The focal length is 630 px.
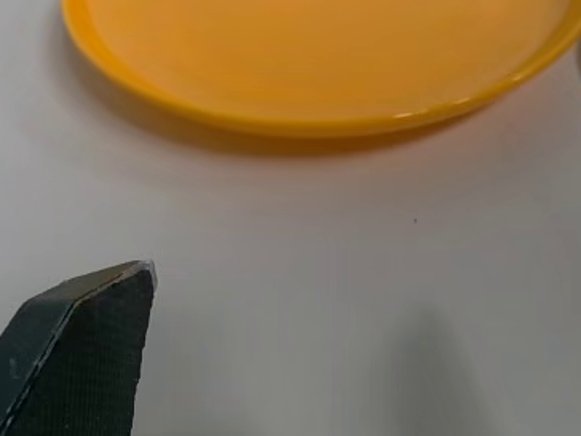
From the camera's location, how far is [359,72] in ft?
0.71

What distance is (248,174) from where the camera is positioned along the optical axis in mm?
192

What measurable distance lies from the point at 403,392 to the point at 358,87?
109mm

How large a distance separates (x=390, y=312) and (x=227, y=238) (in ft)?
0.16

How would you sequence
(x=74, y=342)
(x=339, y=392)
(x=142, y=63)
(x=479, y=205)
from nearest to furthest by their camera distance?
(x=74, y=342) → (x=339, y=392) → (x=479, y=205) → (x=142, y=63)

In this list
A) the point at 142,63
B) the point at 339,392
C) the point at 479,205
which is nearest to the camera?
the point at 339,392

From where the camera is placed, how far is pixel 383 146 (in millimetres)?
197

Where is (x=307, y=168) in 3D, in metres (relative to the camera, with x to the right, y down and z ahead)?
(0.005, -0.015, 0.192)

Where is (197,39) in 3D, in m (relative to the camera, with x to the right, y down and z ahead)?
(-0.034, -0.066, 0.235)

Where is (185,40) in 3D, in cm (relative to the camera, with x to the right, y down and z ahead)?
(-3.8, -6.5, 23.4)

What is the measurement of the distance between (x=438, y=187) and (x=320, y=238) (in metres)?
0.04

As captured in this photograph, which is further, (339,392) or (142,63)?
(142,63)

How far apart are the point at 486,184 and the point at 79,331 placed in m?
0.14

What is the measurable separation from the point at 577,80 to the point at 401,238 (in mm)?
94

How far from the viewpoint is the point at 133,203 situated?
0.19 meters

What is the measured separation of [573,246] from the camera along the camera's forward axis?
163 mm

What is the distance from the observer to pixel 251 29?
0.782 ft

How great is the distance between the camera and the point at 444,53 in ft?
0.72

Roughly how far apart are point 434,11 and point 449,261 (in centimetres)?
11.8

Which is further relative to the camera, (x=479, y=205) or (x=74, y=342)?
(x=479, y=205)

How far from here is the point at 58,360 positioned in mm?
69

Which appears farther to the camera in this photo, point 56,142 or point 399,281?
point 56,142

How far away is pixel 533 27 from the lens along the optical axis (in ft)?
0.72
